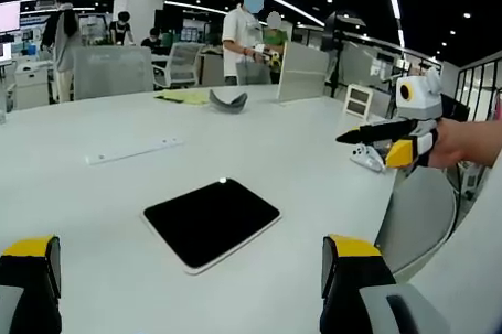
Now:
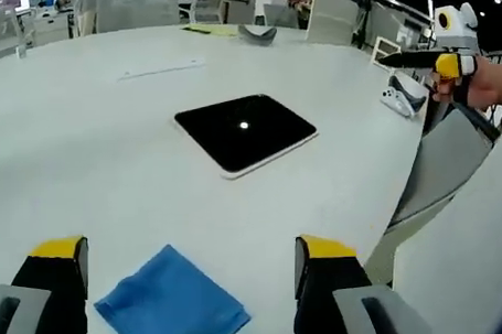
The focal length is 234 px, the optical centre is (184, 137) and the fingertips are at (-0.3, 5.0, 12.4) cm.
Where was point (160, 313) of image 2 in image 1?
out of view
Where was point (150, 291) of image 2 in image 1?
out of view
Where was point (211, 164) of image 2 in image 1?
[176, 261]
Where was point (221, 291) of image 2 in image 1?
out of view
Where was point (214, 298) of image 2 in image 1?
out of view
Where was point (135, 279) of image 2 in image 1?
out of view
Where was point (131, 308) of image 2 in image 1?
out of view
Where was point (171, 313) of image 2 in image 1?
out of view
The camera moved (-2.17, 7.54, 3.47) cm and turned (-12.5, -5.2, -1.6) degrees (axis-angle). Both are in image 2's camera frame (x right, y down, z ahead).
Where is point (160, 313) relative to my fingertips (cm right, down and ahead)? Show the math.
Same point in image 1: out of view, so can't triangulate
Depth by eye ~ 14.9 cm
Right of the camera ~ -2.0 cm
Down from the camera ~ 14.3 cm
Offset = (right, down, depth) - fingertips = (-2.0, 14.3, 14.9) - (-0.3, 5.0, 12.4) = (-1.7, 9.3, 2.5) cm
If I closed now, would that point be between the fingertips? no
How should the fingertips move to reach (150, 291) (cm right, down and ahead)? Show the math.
Same point in image 1: out of view, so can't triangulate
Depth by eye ~ 16.5 cm
Right of the camera ~ -2.9 cm
Down from the camera ~ 13.0 cm
Offset = (right, down, depth) - fingertips = (-2.9, 13.0, 16.5) - (-0.3, 5.0, 12.4) = (-2.6, 8.0, 4.1) cm
If I closed now, would that point be between the fingertips? no
